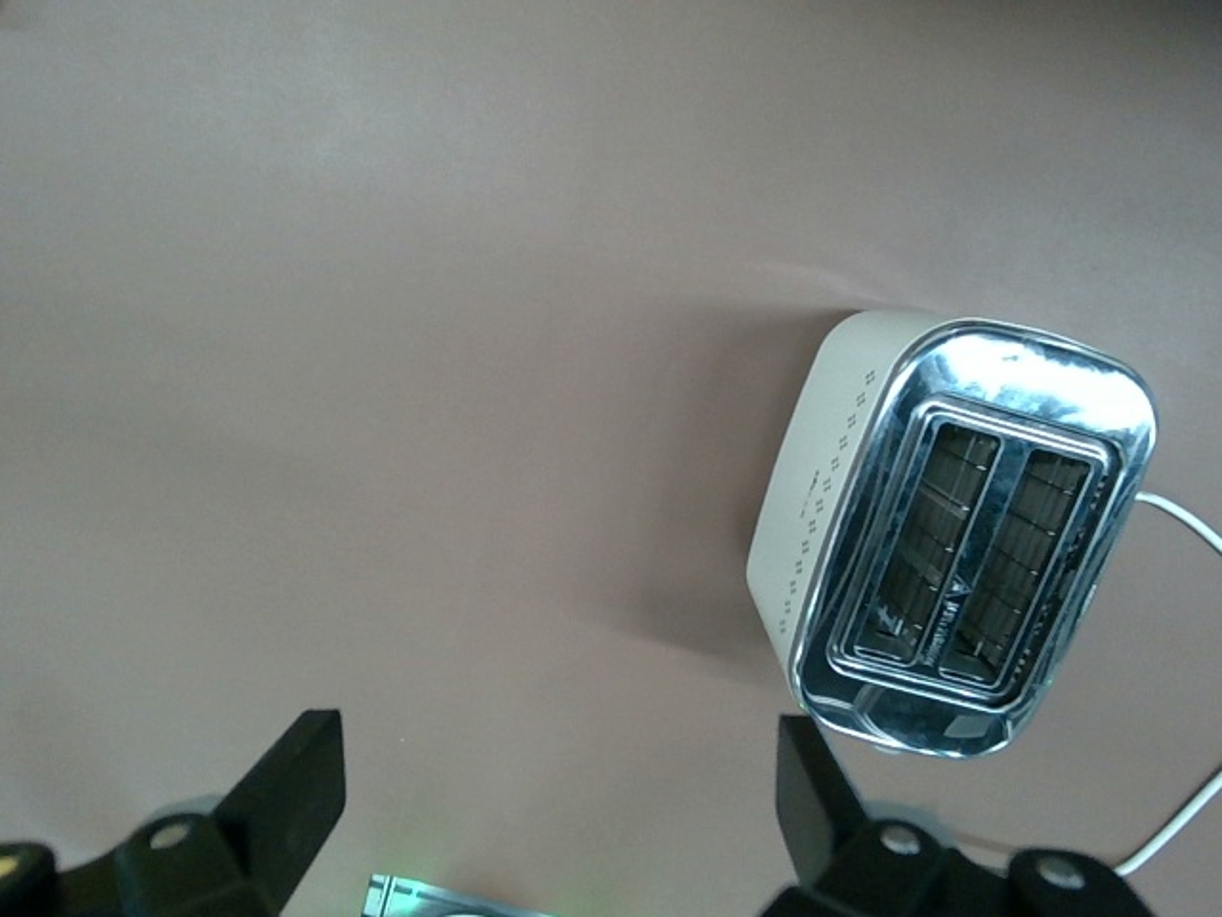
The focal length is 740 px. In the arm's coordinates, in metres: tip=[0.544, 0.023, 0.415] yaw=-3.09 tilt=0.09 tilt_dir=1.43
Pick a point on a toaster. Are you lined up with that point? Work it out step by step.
Toaster: at (961, 463)
Going straight down, the gripper lands at: (605, 428)
Error right in the image ≈ 0.203 m
Error up in the image ≈ 0.004 m
Image right, in the arm's axes = (cos(yaw), sin(yaw)) = (cos(-3.09), sin(-3.09)) = (-0.999, -0.052)
Image up, in the arm's axes = (-sin(yaw), cos(yaw)) = (0.052, -0.999)
Move = error right × image right + error up × image up = 0.203 × (-0.999, -0.052) + 0.004 × (0.052, -0.999) = (-0.203, -0.015) m
New position = tip + move = (0.544, 0.023) + (-0.203, -0.015) = (0.341, 0.008) m
Length of the move = √((-0.203)² + (-0.015)²) = 0.204 m
Lined up (within 0.02 m)? 0.204 ≥ 0.02, so no
